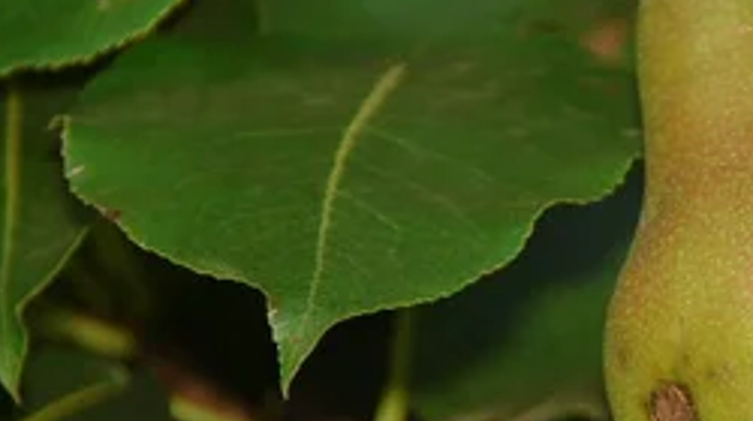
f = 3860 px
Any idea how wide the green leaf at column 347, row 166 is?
47 mm
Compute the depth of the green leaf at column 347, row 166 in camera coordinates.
551 mm
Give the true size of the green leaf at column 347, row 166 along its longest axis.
81 mm
